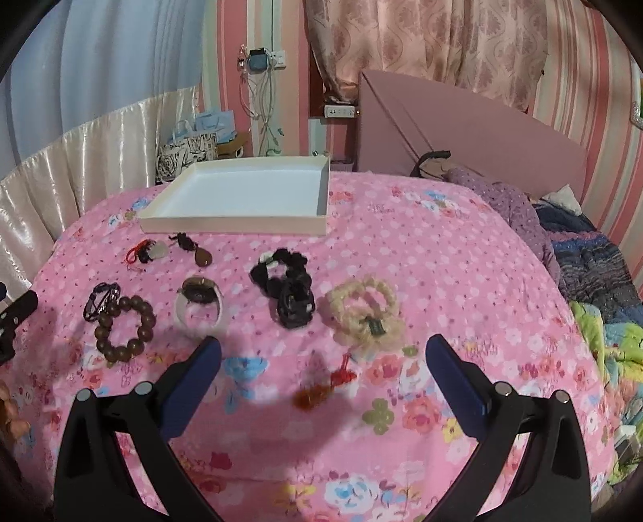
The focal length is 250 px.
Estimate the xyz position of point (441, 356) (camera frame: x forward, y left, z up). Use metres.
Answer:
(0.090, -0.050, -0.040)

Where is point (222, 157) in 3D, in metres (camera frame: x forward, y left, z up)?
(0.924, 0.418, 0.437)

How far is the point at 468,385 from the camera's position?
2.63 inches

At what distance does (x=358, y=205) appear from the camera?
1.364 ft

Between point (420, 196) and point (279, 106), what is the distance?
953 millimetres

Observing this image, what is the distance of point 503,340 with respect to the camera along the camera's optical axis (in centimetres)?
22.1

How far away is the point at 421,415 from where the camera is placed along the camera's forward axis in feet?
0.563

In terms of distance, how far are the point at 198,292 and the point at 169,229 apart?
184mm

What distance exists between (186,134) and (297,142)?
560 mm

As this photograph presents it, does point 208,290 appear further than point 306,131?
No

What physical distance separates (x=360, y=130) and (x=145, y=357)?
1.136m

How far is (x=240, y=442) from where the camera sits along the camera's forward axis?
0.153 m

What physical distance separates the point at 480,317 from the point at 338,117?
3.778 ft

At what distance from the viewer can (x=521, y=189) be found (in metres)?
1.171

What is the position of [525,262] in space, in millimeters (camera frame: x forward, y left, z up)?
(321, -350, -1)

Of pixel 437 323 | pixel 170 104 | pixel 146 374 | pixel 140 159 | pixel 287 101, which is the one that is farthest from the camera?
pixel 287 101

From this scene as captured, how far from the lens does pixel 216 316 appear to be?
0.251 meters

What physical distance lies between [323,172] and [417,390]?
45.8 centimetres

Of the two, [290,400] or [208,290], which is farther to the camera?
[208,290]

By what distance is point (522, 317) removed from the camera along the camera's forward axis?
0.788 ft

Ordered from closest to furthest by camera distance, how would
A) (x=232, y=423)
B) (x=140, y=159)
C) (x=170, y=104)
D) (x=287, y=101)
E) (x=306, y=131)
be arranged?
1. (x=232, y=423)
2. (x=140, y=159)
3. (x=170, y=104)
4. (x=287, y=101)
5. (x=306, y=131)

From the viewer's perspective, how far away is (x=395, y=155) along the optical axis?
108.5 centimetres

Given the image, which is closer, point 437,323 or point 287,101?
point 437,323
